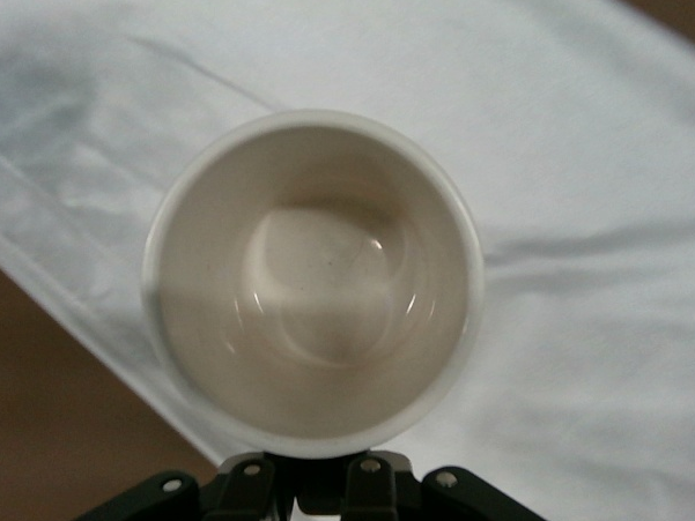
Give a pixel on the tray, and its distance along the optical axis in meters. I don't see the tray anywhere in the frame.
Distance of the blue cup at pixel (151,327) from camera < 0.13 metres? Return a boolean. I can't answer that: there isn't a blue cup in the photo.
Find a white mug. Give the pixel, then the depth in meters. (315,277), 0.18 metres
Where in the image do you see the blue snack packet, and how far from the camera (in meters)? This photo doesn't show any blue snack packet.
